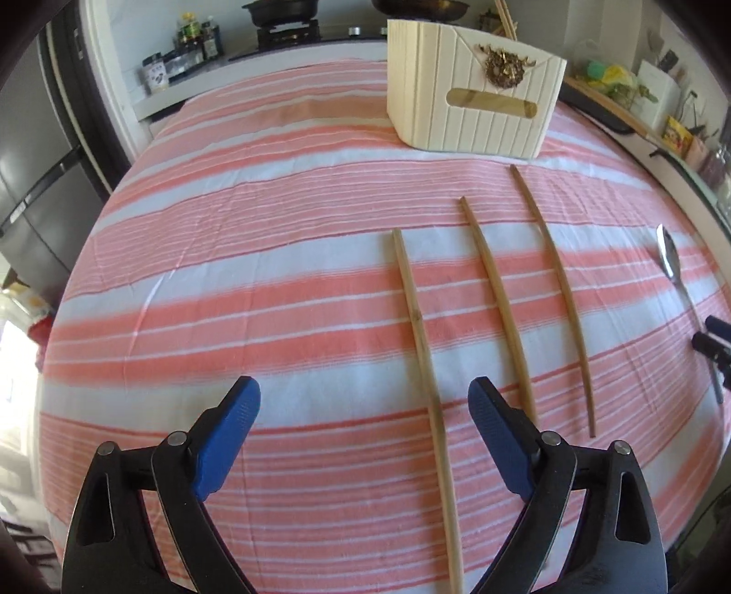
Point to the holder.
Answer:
[470,109]

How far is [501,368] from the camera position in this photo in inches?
4.95

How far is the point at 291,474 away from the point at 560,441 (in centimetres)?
10.4

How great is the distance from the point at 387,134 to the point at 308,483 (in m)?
0.288

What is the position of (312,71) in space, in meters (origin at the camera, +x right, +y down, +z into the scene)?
(-0.103, -0.472, 0.428)

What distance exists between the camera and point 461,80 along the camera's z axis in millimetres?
168

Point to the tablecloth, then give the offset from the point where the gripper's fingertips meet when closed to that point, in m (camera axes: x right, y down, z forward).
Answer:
(273, 256), offset (-0.054, -0.063, 0.034)

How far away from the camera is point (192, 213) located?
192 millimetres

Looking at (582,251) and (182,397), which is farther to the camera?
(582,251)

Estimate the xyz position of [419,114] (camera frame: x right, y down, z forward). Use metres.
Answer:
(0.048, -0.162, 0.202)

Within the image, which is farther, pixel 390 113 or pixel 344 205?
pixel 390 113

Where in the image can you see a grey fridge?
(31, 173)

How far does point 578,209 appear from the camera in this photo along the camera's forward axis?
0.194m

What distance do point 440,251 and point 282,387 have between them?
0.116 m

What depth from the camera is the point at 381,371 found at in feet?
0.417

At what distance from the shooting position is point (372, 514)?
0.304ft

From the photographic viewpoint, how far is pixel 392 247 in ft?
0.544

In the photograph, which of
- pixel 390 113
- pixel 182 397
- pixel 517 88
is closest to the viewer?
pixel 182 397

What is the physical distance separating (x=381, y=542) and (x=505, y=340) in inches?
4.50

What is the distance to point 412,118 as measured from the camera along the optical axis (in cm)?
20.8
